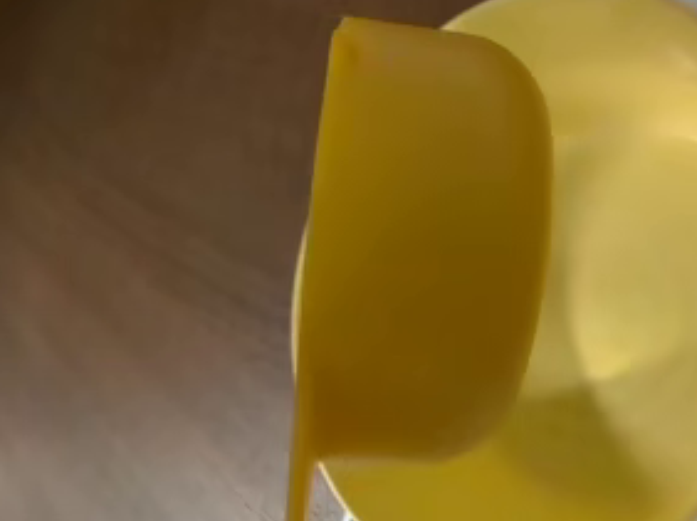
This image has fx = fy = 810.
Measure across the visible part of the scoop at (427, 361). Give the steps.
Physical size ≈ 2.8 cm
Edges: (298, 343), (520, 375)
Size in pixels = √((520 - 298)² + (375 - 343)²) = 224 px
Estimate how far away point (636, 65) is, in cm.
15.5
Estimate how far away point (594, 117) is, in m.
0.180
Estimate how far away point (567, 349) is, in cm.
19.2
